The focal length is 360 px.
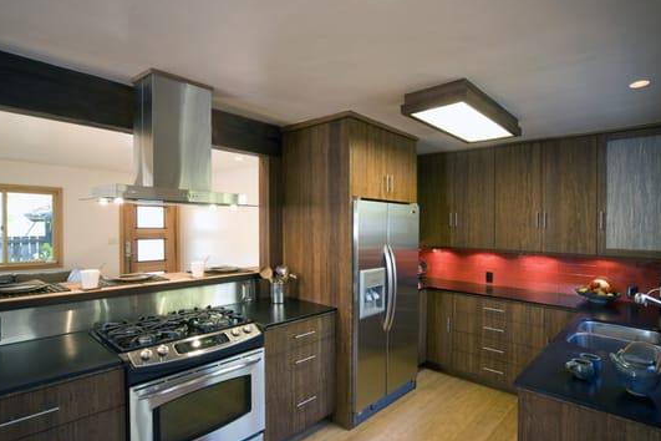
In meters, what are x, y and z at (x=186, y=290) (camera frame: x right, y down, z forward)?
(-1.06, 0.52, 2.65)

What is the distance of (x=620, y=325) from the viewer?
2.46 metres

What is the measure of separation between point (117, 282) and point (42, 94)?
48.7 inches

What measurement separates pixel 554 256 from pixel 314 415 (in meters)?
2.74

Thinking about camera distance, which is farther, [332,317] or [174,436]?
[332,317]

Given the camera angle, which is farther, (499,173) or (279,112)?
(499,173)

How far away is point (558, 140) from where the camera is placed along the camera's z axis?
127 inches

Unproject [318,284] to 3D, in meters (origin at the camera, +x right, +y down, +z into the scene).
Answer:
(-0.10, 0.53, 2.93)

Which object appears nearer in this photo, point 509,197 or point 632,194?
point 632,194

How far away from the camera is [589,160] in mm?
3080

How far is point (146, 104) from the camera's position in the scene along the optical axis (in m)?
2.09

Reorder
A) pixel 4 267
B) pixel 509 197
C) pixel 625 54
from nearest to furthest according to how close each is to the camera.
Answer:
1. pixel 625 54
2. pixel 509 197
3. pixel 4 267

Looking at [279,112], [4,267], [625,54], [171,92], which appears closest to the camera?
[625,54]

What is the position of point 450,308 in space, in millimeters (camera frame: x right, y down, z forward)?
(1216, 892, 3579)

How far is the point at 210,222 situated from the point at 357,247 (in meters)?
4.47

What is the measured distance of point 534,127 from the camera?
2.94 m

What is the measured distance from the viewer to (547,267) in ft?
11.6

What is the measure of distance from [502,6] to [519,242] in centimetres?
264

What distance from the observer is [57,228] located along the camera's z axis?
6.04 meters

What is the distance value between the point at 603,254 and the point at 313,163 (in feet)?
8.55

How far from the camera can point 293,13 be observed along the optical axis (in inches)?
55.2

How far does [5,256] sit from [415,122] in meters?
6.47

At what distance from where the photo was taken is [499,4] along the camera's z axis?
1304mm
